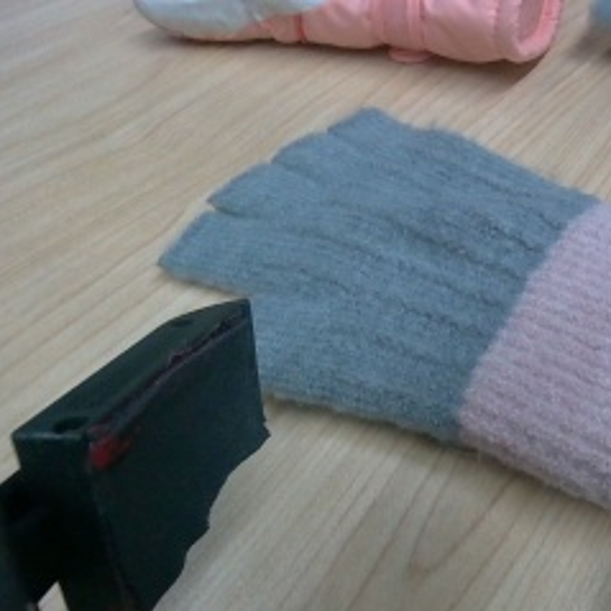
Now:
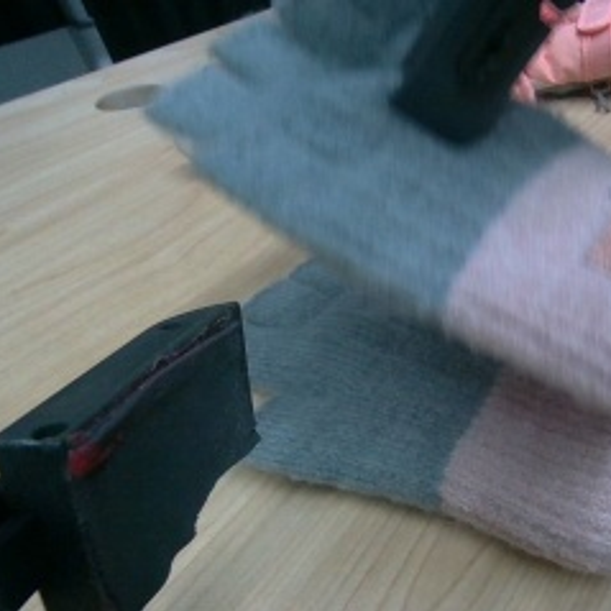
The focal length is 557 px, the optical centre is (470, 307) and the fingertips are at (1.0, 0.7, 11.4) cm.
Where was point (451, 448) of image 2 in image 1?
[472, 366]
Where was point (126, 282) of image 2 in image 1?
[77, 163]
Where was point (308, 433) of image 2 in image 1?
[296, 343]
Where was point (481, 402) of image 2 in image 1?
[509, 312]
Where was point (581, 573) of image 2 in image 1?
out of view
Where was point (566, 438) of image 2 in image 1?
out of view
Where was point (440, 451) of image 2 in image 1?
[459, 369]
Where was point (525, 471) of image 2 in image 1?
[565, 396]
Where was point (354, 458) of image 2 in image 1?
[352, 375]
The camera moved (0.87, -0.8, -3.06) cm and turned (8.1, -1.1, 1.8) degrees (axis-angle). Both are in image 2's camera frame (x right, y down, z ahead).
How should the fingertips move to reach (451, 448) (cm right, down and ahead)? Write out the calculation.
Same point in image 1: (472, 366)
Lens distortion: small
Corrected for the turn = (472, 366) rotated by (-8.1, 1.1, -1.8) degrees = (486, 447)
Disparity in x = 486 - 451 = 35 px
Pixels from centre = 486 - 470 = 16 px
Depth = (focal length · move right - pixels from centre · move ahead) / disparity = (557 · 0.87 - 16 · (-3.06)) / 35 = (484.59 - (-48.96)) / 35 = 533.55 / 35 = 15.2 cm
Right of the camera = (x - centre x) · depth / focal length = (451 - 470) · 15.2 / 557 = -0.5 cm
Down from the camera = (y - centre y) · depth / focal length = (448 - 307) · 15.2 / 557 = 3.8 cm
Offset = (right, down, depth) - fingertips = (-0.5, 3.8, 15.2) - (1.0, 0.7, 11.4) = (-1.5, 3.1, 3.8) cm
Would closing now pinch that exact spot? no
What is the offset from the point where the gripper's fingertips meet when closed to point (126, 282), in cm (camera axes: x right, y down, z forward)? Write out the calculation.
Same point in image 1: (77, 163)
Lens distortion: small
Corrected for the turn = (77, 163) rotated by (-8.1, 1.1, -1.8) degrees = (99, 258)
Disparity in x = 99 - 126 = -27 px
Pixels from centre = 99 - 470 = -371 px
Depth = (focal length · move right - pixels from centre · move ahead) / disparity = (557 · 0.87 - (-371) · (-3.06)) / (-27) = (484.59 - 1135.26) / (-27) = -650.67 / (-27) = 24.1 cm
Right of the camera ≈ -15.1 cm
Down from the camera ≈ -1.1 cm
Offset = (right, down, depth) - fingertips = (-15.1, -1.1, 24.1) - (1.0, 0.7, 11.4) = (-16.1, -1.8, 12.7) cm
Would closing now pinch that exact spot? no
